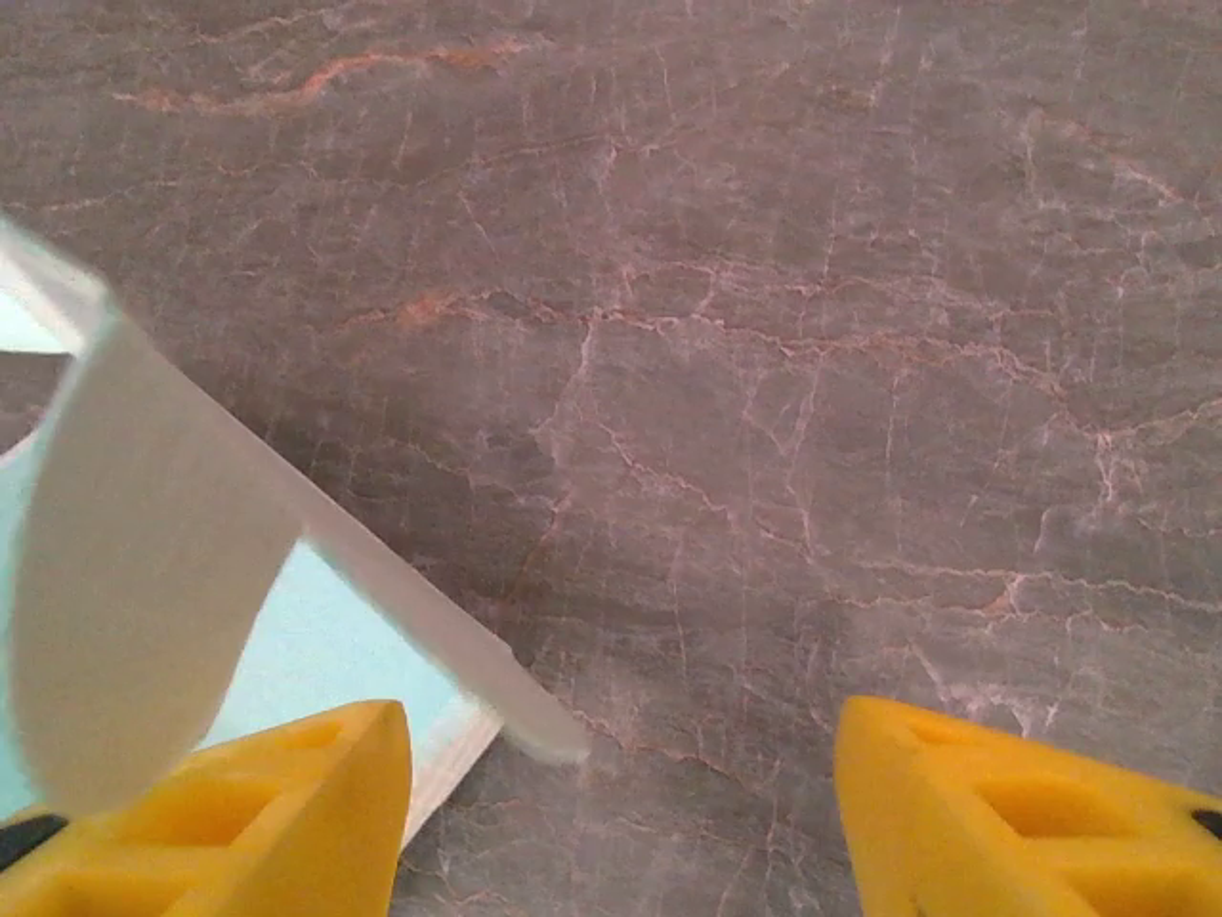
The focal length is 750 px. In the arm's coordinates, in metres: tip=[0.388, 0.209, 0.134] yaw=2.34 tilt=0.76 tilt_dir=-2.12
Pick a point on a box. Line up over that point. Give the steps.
Box: pixel (317, 650)
Spot straight below the gripper: (720, 698)
Error right in the picture ≈ -0.110 m
Error up in the picture ≈ 0.013 m
Picture right, in the arm's axes = (cos(yaw), sin(yaw)) = (cos(2.34), sin(2.34)) = (-0.696, 0.718)
Picture up, in the arm's axes = (-sin(yaw), cos(yaw)) = (-0.718, -0.696)
Move = error right × picture right + error up × picture up = -0.110 × (-0.696, 0.718) + 0.013 × (-0.718, -0.696) = (0.067, -0.088) m
New position = tip + move = (0.388, 0.209) + (0.067, -0.088) = (0.455, 0.121) m
Distance to move = √(0.067² + (-0.088)²) = 0.111 m
Lined up before the move (within 0.02 m)? 0.111 ≥ 0.02, so no
